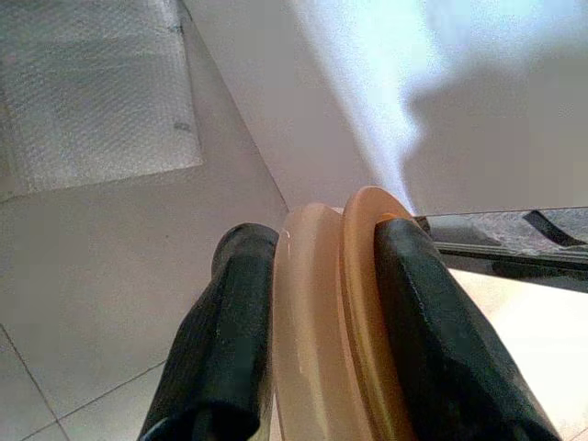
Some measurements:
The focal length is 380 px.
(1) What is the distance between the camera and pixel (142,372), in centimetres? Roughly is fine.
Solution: That's 61 cm.
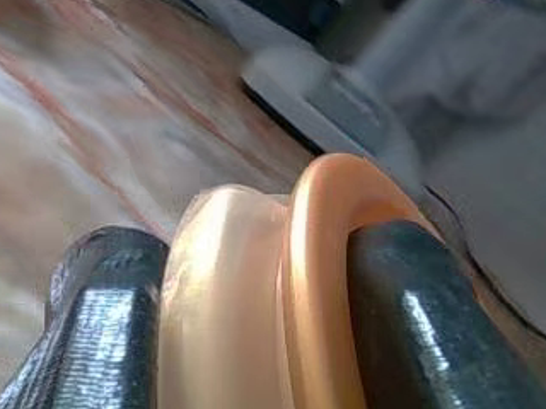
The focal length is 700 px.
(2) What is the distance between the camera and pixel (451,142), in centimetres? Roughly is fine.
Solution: That's 104 cm.
